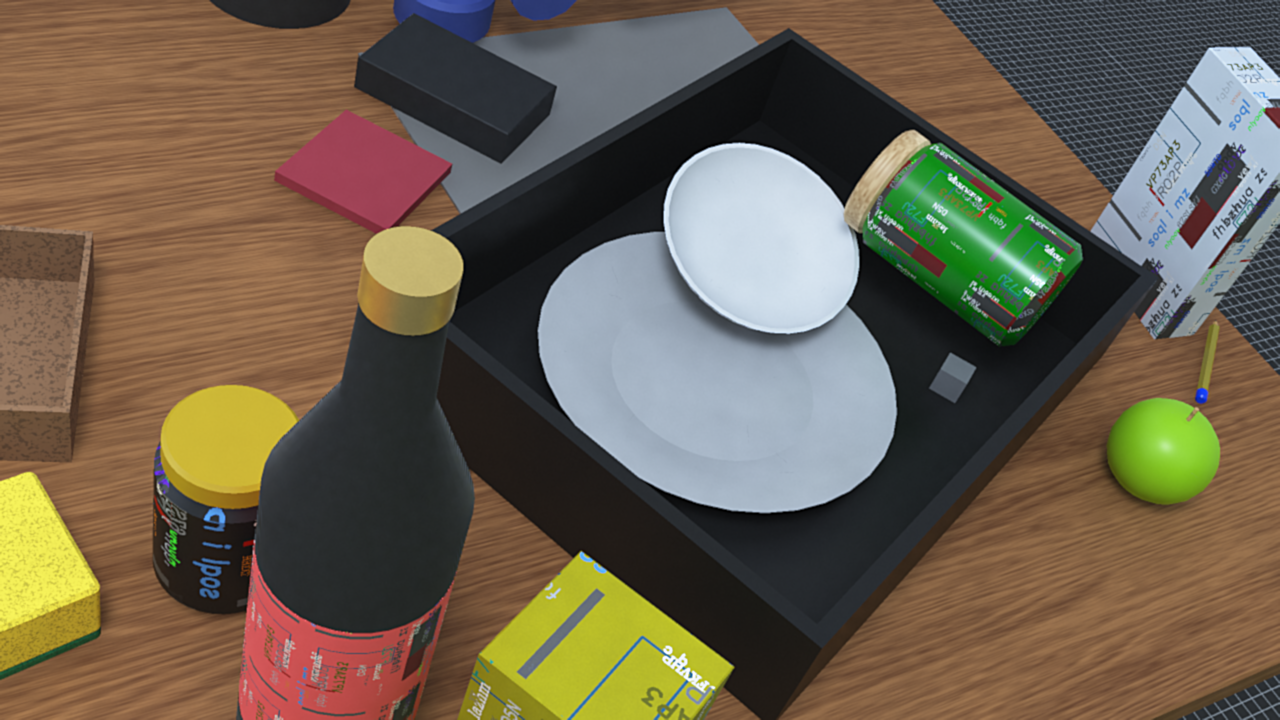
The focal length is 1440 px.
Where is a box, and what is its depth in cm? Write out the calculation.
Pixel: (1201, 191)
Edge pixels: (1141, 154), (1268, 236)
Size in pixels = √((1268 - 1141)² + (236 - 154)²) = 151 px
Physical size ≈ 10.1 cm
Depth = focal length · physical size / size in pixels = 1440 · 10.1 / 151 = 96.3 cm
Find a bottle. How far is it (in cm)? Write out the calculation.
Pixel: (363, 510)
Edge pixels: (264, 466), (473, 489)
Size in pixels = √((473 - 264)² + (489 - 466)²) = 210 px
Physical size ≈ 7.3 cm
Depth = focal length · physical size / size in pixels = 1440 · 7.3 / 210 = 50.1 cm
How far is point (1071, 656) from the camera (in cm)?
79.0
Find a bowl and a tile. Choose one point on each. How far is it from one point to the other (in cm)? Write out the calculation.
Bowl: at (760, 238), depth ≈ 90.9 cm
Tile: at (363, 172), depth ≈ 89.3 cm
Offset across the image ≈ 25.0 cm
Depth offset = 90.9 - 89.3 = 1.6 cm
Total distance = √(offset across the image² + depth offset²) = √(25.0² + 1.6²) = 25.1 cm
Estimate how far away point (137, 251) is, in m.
0.816
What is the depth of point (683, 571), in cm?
69.4
